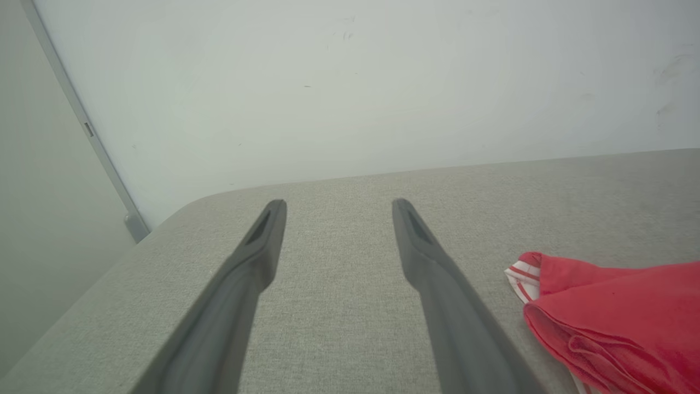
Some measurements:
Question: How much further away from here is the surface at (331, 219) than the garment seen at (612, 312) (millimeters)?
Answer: 208 mm

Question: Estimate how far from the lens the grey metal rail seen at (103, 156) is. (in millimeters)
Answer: 736 mm

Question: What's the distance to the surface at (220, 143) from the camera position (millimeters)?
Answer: 709 mm

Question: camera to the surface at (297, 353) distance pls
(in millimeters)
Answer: 217 mm

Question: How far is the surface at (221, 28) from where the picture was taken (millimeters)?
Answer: 579 mm

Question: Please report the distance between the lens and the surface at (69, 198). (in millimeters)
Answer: 645 mm

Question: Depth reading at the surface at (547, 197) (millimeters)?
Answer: 355 mm

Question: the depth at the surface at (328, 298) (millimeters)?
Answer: 260 mm

